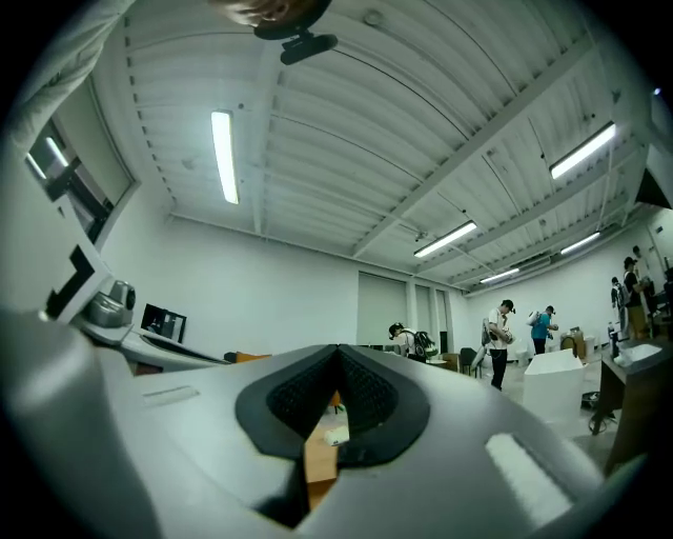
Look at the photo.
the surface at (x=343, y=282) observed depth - 3.037 m.
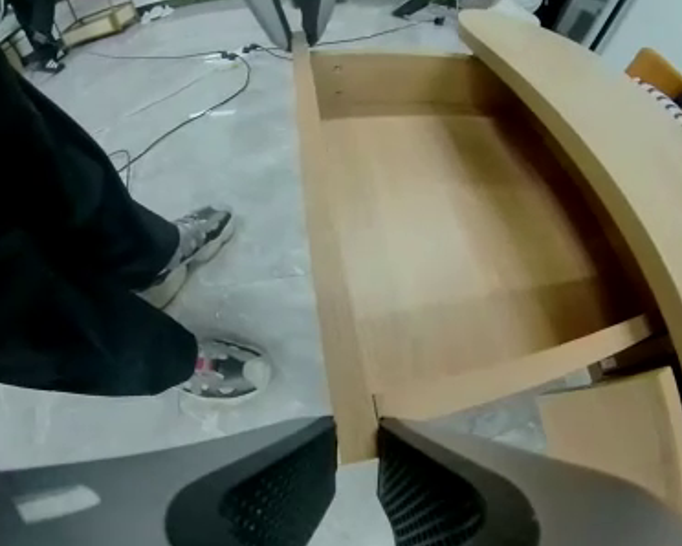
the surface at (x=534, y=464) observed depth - 0.057 m.
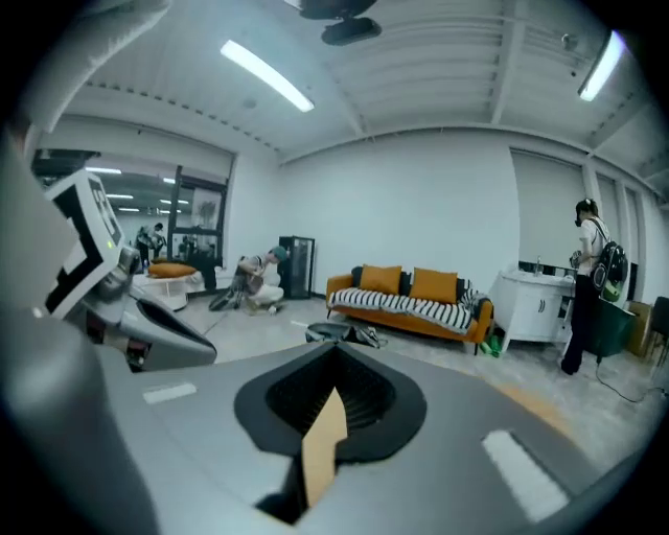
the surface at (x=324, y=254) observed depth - 2.560 m.
